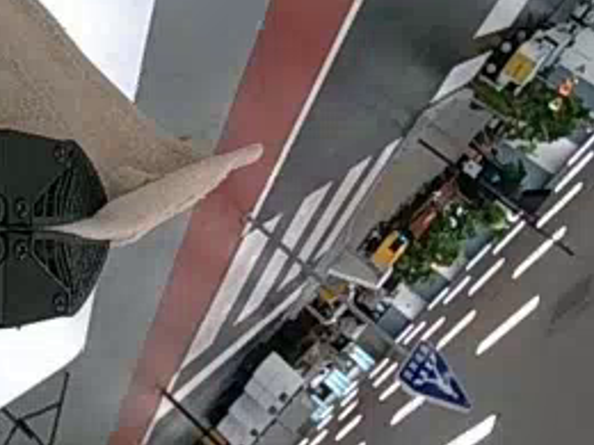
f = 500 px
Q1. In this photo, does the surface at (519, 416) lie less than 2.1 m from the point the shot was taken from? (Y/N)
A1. N

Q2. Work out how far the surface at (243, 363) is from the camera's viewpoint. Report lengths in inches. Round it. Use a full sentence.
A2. Seen from the camera, the surface at (243, 363) lies at a depth of 349 in.

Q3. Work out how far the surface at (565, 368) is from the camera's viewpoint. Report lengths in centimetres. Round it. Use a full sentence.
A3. The camera is separated from the surface at (565, 368) by 436 cm.

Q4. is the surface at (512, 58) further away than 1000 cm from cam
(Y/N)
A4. N

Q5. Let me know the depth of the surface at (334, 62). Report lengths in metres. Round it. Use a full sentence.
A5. The surface at (334, 62) has a depth from the camera of 3.22 m.

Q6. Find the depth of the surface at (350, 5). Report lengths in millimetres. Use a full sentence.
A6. In this image, the depth of the surface at (350, 5) is roughly 2851 mm.

